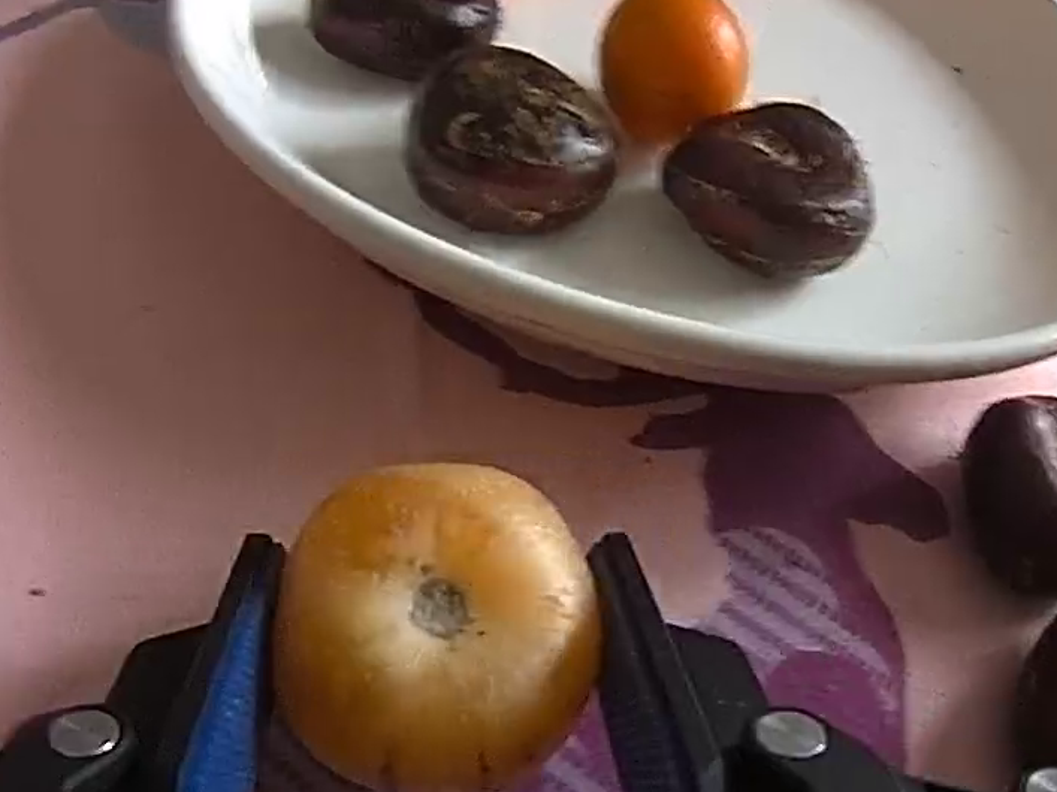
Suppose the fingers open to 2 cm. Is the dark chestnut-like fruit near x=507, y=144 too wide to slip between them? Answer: yes
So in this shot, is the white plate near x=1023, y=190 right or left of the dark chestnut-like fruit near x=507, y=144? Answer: right
